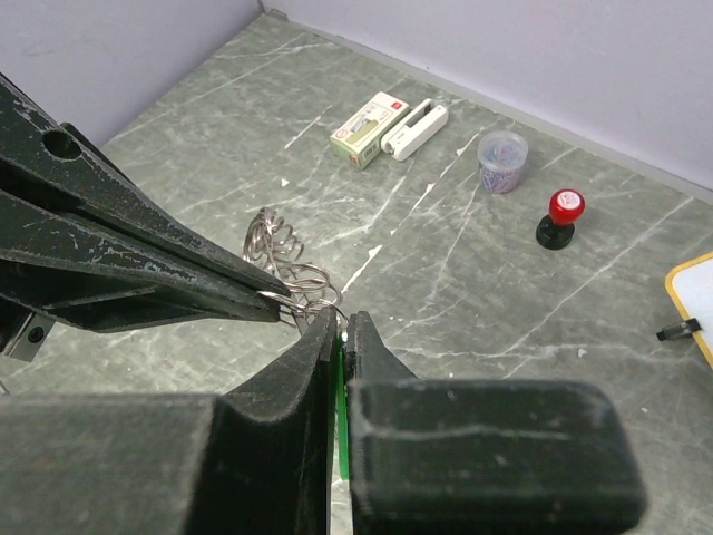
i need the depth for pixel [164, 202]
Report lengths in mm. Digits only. 649
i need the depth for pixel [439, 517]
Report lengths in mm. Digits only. 29
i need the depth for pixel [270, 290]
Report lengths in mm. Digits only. 150
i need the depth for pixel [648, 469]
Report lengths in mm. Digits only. 409
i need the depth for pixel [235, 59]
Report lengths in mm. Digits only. 781
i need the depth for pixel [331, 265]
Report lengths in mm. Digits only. 559
